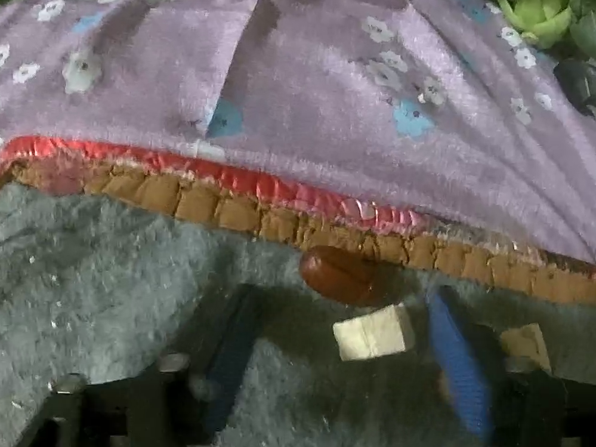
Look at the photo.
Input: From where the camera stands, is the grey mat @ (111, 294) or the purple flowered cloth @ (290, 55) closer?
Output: the grey mat
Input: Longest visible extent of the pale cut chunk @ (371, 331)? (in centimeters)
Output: 2.4cm
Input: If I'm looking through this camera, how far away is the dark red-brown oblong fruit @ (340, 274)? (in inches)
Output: 4.8in
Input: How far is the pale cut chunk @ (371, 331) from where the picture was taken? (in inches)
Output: 4.2in
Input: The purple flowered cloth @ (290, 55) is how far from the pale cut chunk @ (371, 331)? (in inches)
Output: 5.6in
